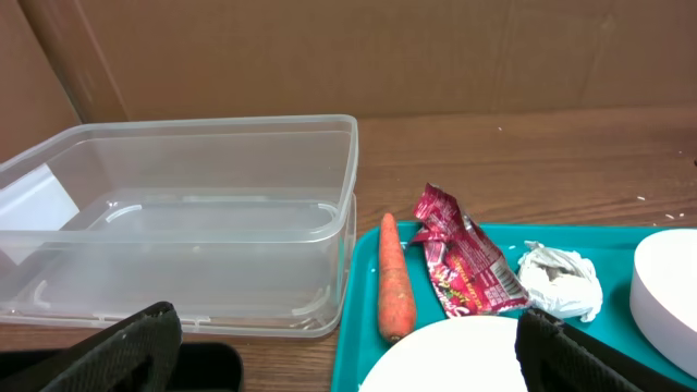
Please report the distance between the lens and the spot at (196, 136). Approximately 37.7 cm.
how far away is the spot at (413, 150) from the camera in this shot I'd estimate 50.8 cm.
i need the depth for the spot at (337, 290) It's about 28.3 cm away.
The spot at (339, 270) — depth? The depth is 28.3 cm.
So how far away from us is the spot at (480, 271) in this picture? Its depth is about 27.8 cm.
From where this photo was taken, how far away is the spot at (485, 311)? Its depth is about 26.2 cm.
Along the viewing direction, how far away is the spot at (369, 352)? It's 25.6 cm away.
